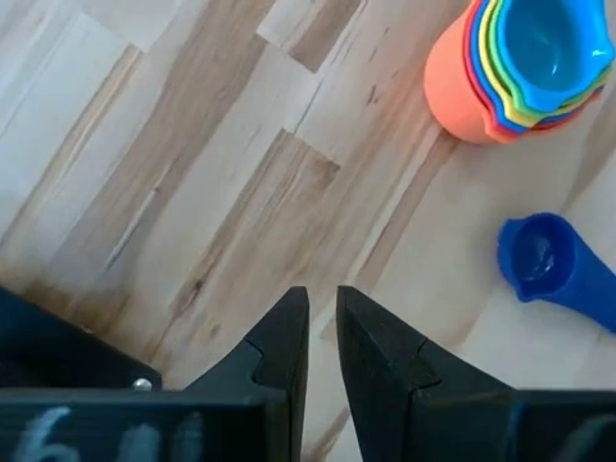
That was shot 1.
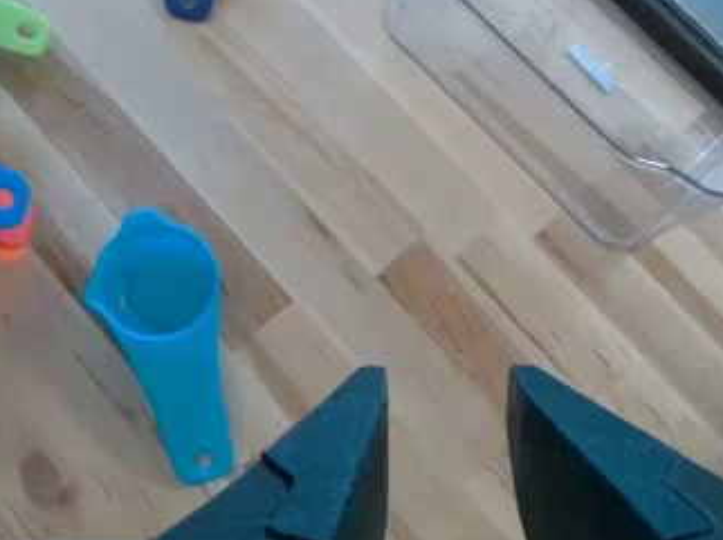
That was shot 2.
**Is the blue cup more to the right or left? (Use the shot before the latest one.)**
right

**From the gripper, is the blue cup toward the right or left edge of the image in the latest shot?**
left

